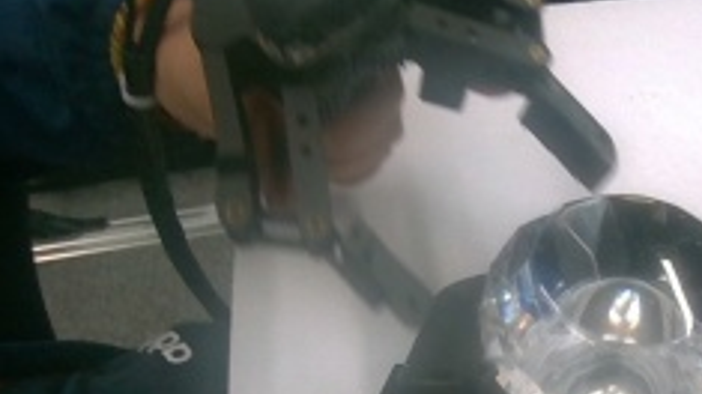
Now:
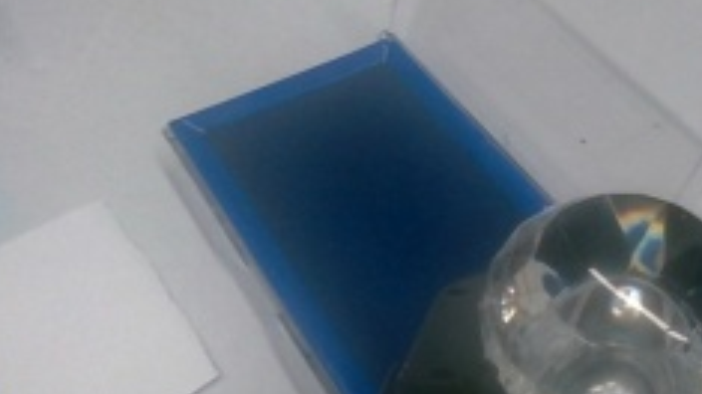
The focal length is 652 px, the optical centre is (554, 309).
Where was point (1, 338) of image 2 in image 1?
out of view
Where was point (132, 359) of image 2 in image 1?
out of view
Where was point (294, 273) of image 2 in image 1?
out of view
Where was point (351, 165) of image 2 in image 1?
out of view
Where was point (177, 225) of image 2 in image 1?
out of view
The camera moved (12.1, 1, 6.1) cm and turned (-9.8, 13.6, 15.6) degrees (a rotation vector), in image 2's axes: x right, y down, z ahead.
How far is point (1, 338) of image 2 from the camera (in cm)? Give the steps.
Match in image 1: out of view, so can't triangulate
Estimated depth: about 18.3 cm
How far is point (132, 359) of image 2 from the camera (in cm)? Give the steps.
Match in image 1: out of view, so can't triangulate
Estimated depth: about 18.3 cm
